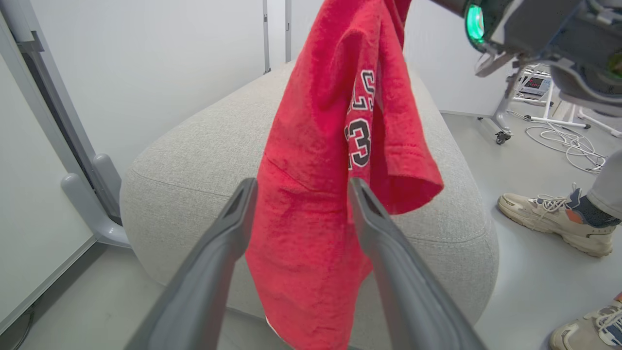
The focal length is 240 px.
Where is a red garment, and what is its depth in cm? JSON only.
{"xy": [309, 265], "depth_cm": 16.9}
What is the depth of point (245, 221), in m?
0.09
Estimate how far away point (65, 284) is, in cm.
51.6
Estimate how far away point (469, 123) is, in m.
1.37
